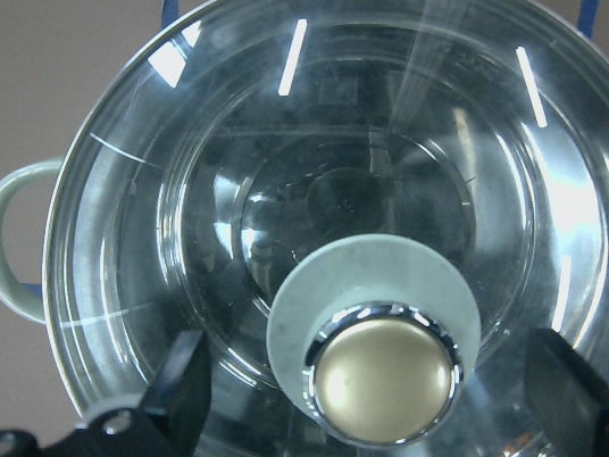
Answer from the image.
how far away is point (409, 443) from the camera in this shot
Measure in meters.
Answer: 0.150 meters
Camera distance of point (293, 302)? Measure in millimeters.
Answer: 168 millimeters
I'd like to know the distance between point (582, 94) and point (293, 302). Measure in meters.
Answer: 0.129 meters
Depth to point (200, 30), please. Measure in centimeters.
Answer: 19.1 centimeters
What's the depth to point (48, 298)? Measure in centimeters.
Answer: 20.8 centimeters
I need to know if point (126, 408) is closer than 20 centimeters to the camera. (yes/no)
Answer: yes
